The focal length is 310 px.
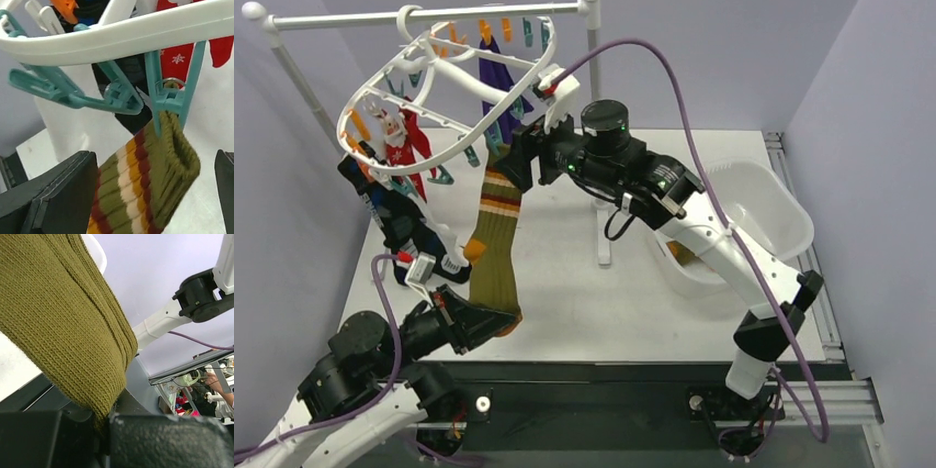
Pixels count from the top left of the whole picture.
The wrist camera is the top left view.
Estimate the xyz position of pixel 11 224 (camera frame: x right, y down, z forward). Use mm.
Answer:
(-23, 23, 70)

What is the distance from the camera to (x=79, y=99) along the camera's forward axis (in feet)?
0.696

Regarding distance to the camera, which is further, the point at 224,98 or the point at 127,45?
the point at 224,98

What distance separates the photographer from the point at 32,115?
731 mm

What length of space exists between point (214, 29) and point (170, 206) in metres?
0.088

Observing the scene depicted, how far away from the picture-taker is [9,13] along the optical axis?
0.854ft

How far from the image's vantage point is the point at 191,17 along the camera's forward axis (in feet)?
0.449

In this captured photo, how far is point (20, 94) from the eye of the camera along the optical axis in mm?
673

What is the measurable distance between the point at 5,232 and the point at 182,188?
0.096 meters

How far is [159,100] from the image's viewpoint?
0.163m

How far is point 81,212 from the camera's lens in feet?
0.412

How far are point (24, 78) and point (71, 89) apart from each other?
3.3cm

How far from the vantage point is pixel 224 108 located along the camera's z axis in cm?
62.7

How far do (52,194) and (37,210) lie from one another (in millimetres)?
11

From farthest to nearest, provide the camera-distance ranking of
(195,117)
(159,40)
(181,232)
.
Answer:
(195,117), (181,232), (159,40)

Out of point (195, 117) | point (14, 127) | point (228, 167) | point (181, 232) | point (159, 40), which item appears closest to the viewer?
point (228, 167)

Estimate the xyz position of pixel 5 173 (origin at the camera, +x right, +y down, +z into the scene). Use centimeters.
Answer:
(-24.8, 12.6, 72.7)

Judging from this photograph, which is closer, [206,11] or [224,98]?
[206,11]

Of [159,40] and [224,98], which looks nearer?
[159,40]

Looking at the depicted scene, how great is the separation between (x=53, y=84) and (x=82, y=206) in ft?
0.331

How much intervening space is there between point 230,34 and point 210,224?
0.458 meters

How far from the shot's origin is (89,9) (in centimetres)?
39.3

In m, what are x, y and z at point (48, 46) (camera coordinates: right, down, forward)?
(-0.036, -0.037, 0.170)
